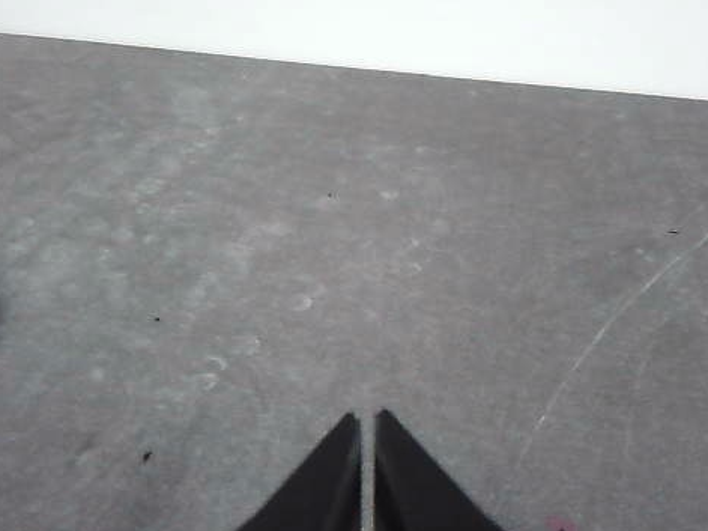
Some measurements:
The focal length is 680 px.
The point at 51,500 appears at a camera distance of 24.5 cm.
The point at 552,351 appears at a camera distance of 33.0 cm.
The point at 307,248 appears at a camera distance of 40.0 cm.
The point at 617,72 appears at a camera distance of 67.1 cm.
